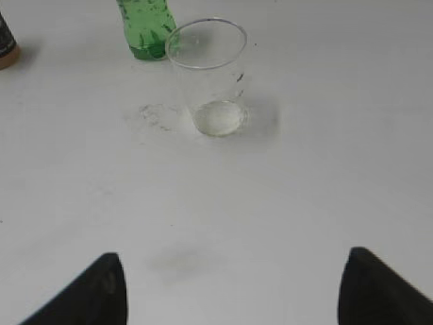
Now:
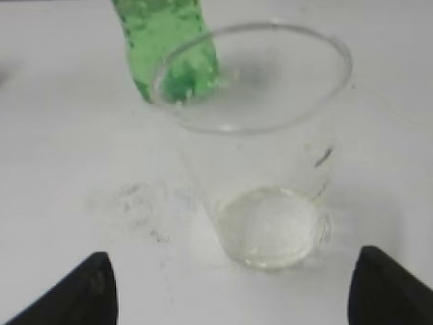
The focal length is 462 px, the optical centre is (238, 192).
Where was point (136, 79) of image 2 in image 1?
[131, 46]
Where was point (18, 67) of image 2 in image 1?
[44, 41]
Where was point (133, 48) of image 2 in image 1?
[130, 28]
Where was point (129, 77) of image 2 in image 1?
[127, 45]
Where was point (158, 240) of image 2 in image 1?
[165, 130]
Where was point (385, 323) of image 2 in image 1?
on the gripper
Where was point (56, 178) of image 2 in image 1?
[98, 106]
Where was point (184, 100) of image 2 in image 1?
[161, 57]
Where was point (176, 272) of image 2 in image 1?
[177, 142]
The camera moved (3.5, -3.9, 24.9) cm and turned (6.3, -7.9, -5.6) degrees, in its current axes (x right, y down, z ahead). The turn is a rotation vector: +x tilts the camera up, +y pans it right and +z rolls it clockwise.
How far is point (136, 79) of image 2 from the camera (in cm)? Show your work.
In image 1: (131, 46)
Lens distortion: small
With the camera's turn undone = (131, 46) rotated by (-6.3, 7.9, 5.6) degrees = (210, 96)
Disparity in x = 210 − 136 = 74 px
Pixels from centre = 210 − 238 = -28 px
Depth = (focal length × move right − pixels from centre × move ahead) ÷ disparity = (462 × 3.5 − (-28) × 24.9) ÷ 74 = (1617 − (-697.2)) ÷ 74 = 2314.2 ÷ 74 = 31.3 cm
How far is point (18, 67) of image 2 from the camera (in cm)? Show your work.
In image 1: (44, 41)
Lens distortion: small
With the camera's turn undone = (44, 41) rotated by (-6.3, 7.9, 5.6) degrees = (132, 87)
Disparity in x = 132 − 18 = 114 px
Pixels from centre = 132 − 238 = -106 px
Depth = (focal length × move right − pixels from centre × move ahead) ÷ disparity = (462 × 3.5 − (-106) × 24.9) ÷ 114 = (1617 − (-2639.4)) ÷ 114 = 4256.4 ÷ 114 = 37.3 cm
